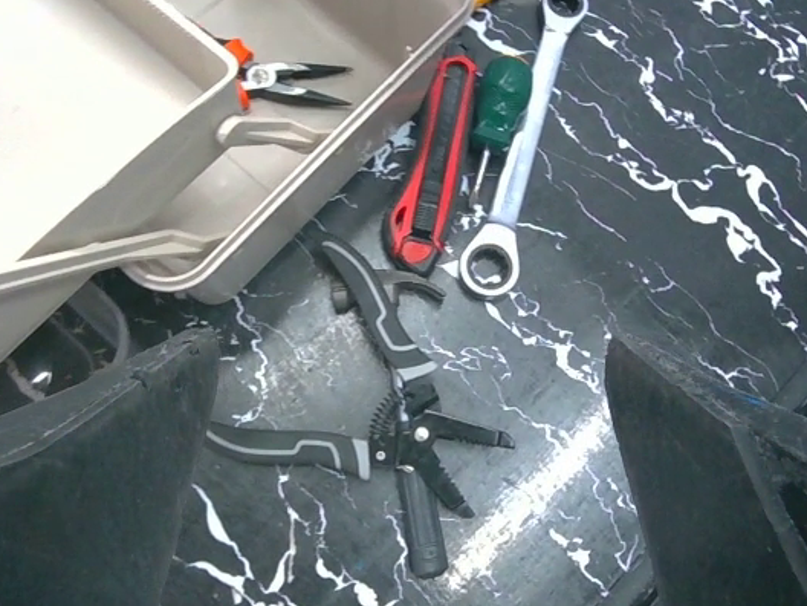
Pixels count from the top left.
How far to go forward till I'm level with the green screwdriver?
25.4 cm

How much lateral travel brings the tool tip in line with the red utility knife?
right 0.6 cm

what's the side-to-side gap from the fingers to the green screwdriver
right 5.1 cm

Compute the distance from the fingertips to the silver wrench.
29.0 cm

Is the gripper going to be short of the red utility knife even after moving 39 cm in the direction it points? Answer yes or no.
no

